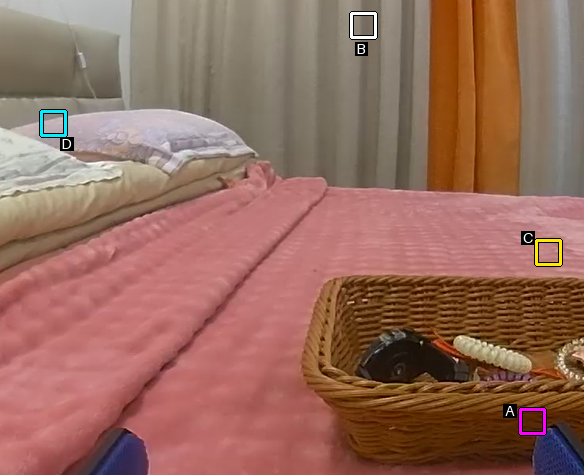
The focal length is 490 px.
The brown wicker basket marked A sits 0.2 m from the camera.
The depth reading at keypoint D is 1.0 m.
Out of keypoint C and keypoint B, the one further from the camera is keypoint B.
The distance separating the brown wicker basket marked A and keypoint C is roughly 0.6 m.
